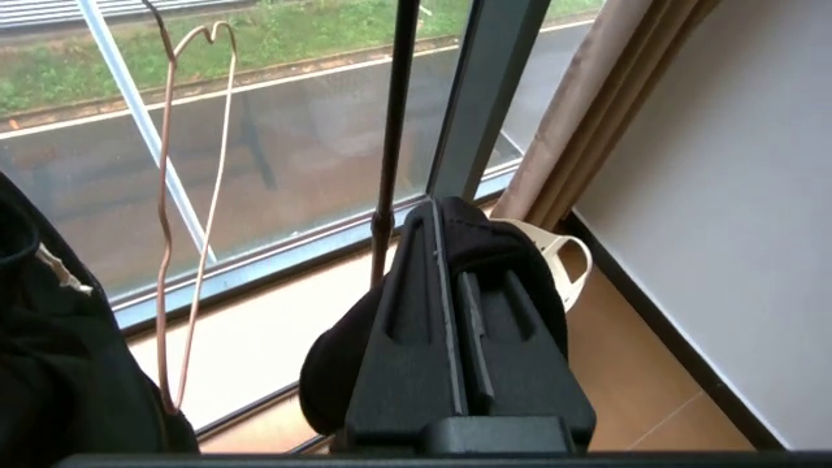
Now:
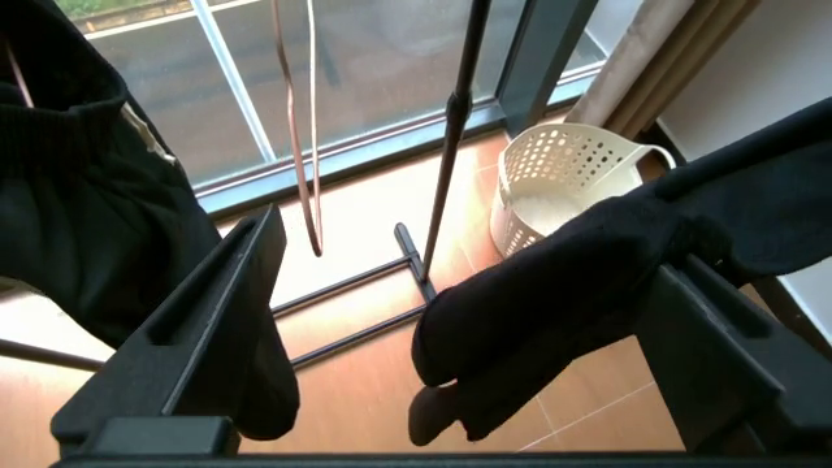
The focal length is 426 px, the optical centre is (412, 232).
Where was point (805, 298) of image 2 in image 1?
[720, 366]
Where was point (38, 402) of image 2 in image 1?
out of view
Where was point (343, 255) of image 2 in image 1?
[281, 357]
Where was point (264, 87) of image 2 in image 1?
[202, 190]
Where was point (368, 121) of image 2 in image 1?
[305, 220]
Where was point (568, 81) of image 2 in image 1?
[491, 177]
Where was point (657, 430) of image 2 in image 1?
out of view
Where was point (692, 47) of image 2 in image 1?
[590, 150]
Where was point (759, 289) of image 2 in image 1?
[683, 360]
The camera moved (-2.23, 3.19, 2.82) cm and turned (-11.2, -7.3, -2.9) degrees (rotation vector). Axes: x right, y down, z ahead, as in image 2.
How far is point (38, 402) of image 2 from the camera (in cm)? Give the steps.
Match in image 1: out of view, so can't triangulate
Depth by eye ≈ 118.6 cm
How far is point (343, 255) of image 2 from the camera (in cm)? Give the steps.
Match in image 1: (281, 357)
Lens distortion: small
With the camera's turn undone = (281, 357) rotated by (11.2, 7.3, 2.9) degrees = (338, 263)
Disparity in y = 263 − 255 = 8 px, too small to triangulate
Depth by eye ≈ 136.5 cm
